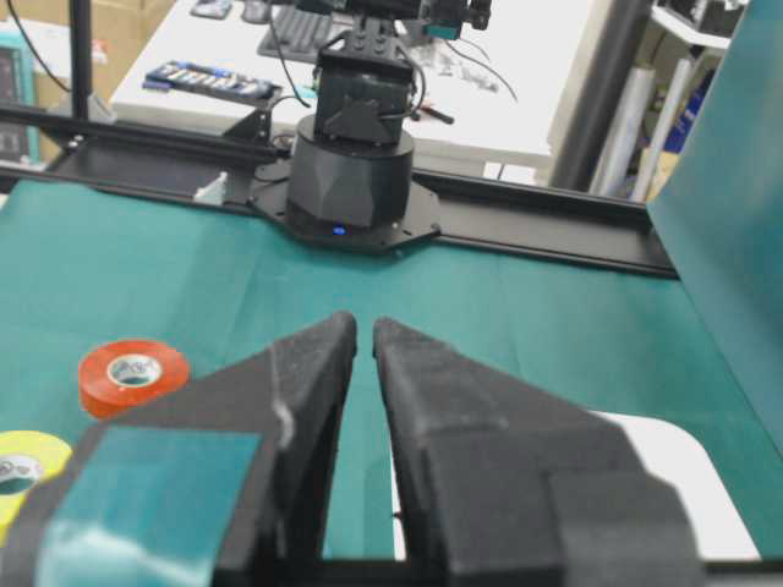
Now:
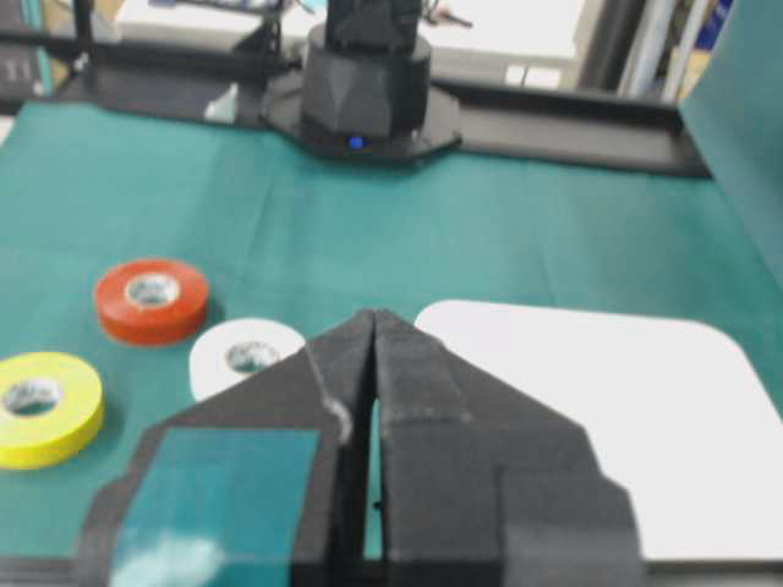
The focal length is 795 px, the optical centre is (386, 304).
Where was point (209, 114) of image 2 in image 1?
[198, 197]
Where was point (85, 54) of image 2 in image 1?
[80, 136]
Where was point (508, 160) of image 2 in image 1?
[484, 253]
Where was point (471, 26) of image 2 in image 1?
[452, 121]
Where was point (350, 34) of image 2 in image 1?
[339, 127]
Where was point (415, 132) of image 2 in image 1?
[396, 223]
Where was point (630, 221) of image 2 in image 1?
[600, 317]
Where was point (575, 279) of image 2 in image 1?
[546, 371]
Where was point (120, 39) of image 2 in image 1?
[115, 122]
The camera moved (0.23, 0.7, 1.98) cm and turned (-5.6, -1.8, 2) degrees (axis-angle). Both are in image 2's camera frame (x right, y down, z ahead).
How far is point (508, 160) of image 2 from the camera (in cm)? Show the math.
In image 1: (484, 253)
Lens distortion: small
With the camera's turn undone = (484, 253) rotated by (5.6, 1.8, -2) degrees = (507, 170)
Shift in y = 170 - 160 = 10 px
Pixels from centre = 170 - 304 = -134 px
Depth = (focal length * move down - pixels from centre * move ahead) / shift = (795 * 0.7 - (-134) * 1.98) / 10 = (556.5 - (-265.32)) / 10 = 821.82 / 10 = 82.2 cm
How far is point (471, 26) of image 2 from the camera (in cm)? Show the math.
In image 1: (452, 121)
Lens distortion: small
With the camera's turn undone = (452, 121) rotated by (5.6, 1.8, -2) degrees = (471, 34)
Shift in y = 34 - 26 = 8 px, too small to triangulate
Depth by eye ≈ 141.6 cm
